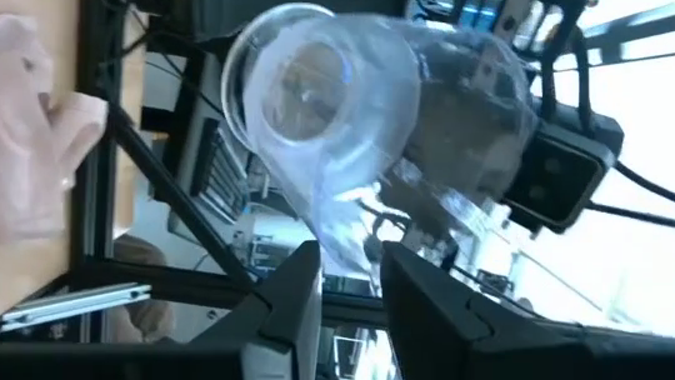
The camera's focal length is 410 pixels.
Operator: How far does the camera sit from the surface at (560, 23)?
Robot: 19.5cm
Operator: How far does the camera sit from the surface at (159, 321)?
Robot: 151.3cm
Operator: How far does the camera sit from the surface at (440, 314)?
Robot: 6.8cm
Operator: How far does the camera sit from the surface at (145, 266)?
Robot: 51.7cm
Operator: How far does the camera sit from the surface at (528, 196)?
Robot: 24.7cm
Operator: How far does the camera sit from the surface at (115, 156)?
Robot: 52.8cm
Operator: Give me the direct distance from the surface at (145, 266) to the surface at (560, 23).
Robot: 51.4cm
